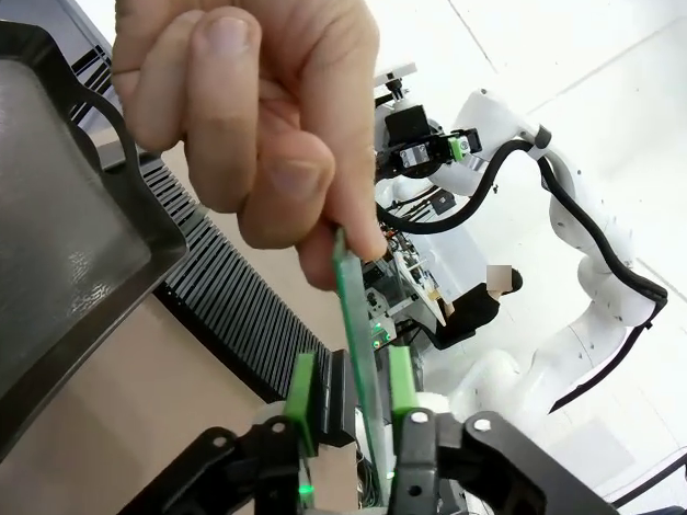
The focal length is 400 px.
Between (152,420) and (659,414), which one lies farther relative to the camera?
(659,414)

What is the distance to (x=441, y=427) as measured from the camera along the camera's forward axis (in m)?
0.099

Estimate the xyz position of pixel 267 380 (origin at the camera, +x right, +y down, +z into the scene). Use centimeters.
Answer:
(-9.2, 14.9, 46.1)

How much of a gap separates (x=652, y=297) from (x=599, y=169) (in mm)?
4355

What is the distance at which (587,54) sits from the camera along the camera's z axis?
333.1 cm

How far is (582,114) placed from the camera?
365.7 centimetres

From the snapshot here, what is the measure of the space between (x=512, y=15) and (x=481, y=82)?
32.23 inches

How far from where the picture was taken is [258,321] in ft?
1.706

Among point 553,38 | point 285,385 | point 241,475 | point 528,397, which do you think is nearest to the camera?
point 241,475

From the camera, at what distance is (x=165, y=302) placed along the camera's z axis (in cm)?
40.4

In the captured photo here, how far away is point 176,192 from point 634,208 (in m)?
4.482

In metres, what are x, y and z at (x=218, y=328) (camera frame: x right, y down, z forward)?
(-0.144, 0.081, 0.437)

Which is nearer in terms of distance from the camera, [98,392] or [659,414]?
[98,392]

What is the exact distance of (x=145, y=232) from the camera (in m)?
0.415

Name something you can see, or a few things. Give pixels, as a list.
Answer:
- PCB [356, 324]

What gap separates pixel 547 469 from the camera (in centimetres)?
7.4

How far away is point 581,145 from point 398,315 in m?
3.020

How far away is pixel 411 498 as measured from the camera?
0.242ft
